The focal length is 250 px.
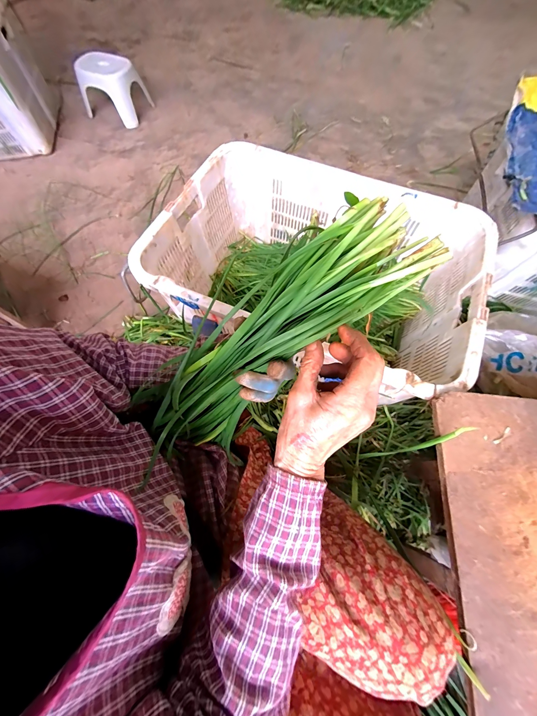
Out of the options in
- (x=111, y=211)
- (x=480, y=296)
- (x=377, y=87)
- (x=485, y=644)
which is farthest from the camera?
(x=377, y=87)

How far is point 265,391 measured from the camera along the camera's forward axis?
29.9 cm

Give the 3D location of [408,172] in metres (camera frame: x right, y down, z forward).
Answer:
(0.626, -0.834, 1.141)

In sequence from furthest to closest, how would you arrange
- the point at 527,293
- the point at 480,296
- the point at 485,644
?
the point at 527,293 → the point at 480,296 → the point at 485,644

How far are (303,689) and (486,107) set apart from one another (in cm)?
224.3

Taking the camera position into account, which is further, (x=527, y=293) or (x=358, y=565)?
(x=527, y=293)

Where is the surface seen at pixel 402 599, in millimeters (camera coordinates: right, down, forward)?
(151, 273, 287)

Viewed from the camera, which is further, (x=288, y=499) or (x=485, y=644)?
(x=485, y=644)

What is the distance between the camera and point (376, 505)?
586 millimetres

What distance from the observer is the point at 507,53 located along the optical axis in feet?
4.71

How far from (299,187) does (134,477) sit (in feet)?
2.49

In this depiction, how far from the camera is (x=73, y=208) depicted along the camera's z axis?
1.05m

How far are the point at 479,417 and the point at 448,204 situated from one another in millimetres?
486

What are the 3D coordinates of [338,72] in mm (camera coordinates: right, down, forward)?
(403, -1633, 1458)

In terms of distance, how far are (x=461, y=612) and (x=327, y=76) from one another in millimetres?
2224

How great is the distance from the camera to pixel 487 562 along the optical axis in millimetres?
312

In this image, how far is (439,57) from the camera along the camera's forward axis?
149.9cm

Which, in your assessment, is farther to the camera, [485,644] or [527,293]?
[527,293]

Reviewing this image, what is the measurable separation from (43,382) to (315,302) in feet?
0.76

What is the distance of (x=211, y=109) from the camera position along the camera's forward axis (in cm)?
129.9

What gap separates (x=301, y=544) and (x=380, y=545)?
199 mm

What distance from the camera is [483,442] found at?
36.2 cm

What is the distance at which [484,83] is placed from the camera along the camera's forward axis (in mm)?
1369
